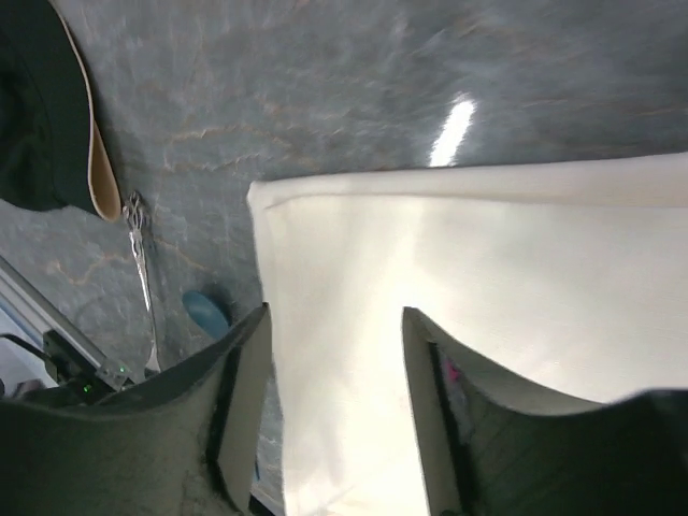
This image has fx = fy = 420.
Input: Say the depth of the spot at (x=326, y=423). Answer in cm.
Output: 28.8 cm.
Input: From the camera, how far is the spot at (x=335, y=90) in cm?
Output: 21.3 cm.
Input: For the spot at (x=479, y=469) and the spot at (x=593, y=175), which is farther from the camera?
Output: The spot at (x=593, y=175).
